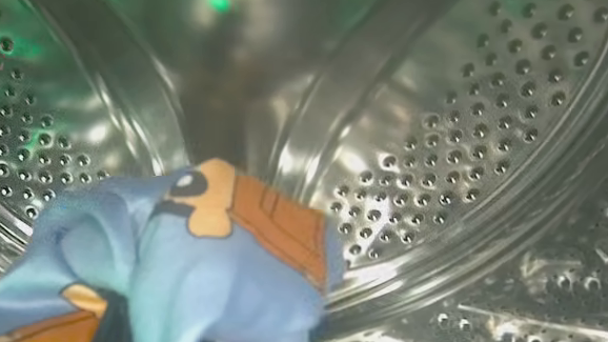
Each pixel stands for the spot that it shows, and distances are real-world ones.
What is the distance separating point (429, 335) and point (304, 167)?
120 millimetres

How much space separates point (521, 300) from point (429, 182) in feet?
0.258

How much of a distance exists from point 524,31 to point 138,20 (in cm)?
19.8

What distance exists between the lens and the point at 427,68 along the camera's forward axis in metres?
0.311

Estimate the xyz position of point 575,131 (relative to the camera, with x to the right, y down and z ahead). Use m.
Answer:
(0.138, -0.020, 0.314)

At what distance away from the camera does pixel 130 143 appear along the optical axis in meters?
0.295

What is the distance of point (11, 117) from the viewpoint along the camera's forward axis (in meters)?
0.268

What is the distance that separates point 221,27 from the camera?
10.95 inches

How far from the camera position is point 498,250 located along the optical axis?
0.332 m

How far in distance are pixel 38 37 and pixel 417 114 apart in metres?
0.214

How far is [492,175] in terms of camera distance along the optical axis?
0.329 m

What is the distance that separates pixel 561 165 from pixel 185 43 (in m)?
0.212

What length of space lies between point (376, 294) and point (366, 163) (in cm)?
8.4

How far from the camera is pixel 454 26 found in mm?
304

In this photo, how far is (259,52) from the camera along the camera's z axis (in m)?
0.288

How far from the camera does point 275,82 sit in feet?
0.974

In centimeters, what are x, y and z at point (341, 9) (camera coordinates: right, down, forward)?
(1.7, -8.3, 28.8)

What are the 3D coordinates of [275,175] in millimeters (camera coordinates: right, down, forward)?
(-17, 3, 310)
